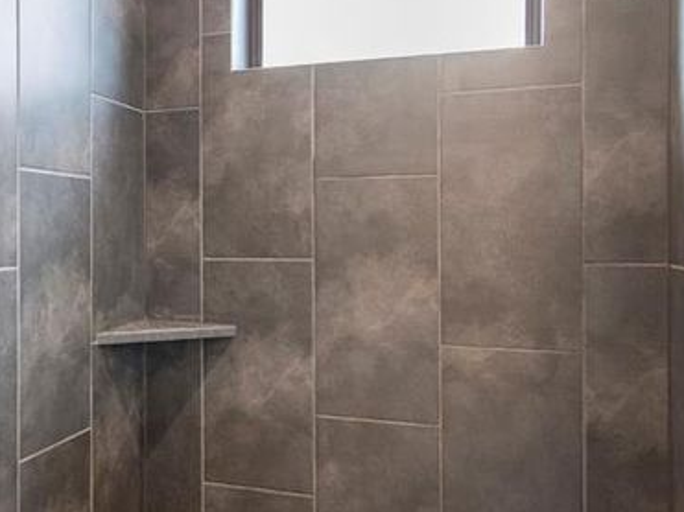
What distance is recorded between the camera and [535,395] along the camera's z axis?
1.81m

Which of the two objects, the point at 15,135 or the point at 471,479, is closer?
the point at 15,135

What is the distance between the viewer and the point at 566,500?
1807mm

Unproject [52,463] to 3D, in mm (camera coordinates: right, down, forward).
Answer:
(-622, 448, 1463)

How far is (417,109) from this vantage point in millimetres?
1822

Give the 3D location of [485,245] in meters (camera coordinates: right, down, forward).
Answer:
(0.31, -0.02, 1.81)

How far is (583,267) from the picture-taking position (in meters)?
1.79

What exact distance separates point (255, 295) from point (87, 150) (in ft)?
1.89

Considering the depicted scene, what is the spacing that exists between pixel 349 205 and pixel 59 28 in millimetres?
810

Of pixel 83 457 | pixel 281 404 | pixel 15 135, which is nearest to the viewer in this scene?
pixel 15 135

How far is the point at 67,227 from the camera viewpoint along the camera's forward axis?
1.52 meters

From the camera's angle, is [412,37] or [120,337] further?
[412,37]

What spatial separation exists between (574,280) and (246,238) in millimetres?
767

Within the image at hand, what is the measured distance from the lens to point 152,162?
191cm

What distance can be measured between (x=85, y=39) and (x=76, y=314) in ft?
2.11

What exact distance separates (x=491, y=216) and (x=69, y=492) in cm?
116

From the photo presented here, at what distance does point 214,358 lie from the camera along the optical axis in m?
1.90

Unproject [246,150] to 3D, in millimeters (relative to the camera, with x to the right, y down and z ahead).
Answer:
(-260, -277, 1877)

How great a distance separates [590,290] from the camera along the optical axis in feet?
5.87

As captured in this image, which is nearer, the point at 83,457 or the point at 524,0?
the point at 83,457

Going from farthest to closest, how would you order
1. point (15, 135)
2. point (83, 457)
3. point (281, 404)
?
point (281, 404) → point (83, 457) → point (15, 135)

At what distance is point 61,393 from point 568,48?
137cm

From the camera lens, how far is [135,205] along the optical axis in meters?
1.86
